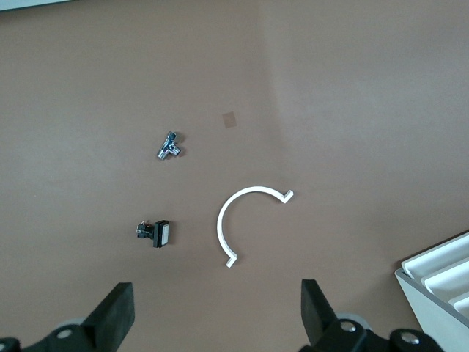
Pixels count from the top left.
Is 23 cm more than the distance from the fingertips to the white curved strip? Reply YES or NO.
NO
